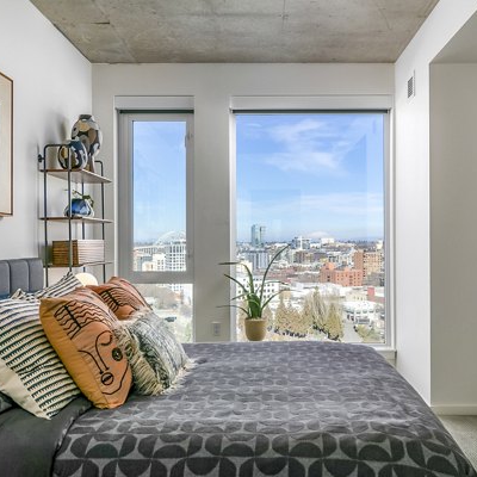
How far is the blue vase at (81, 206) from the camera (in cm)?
316.4
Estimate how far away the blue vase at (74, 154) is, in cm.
309.0
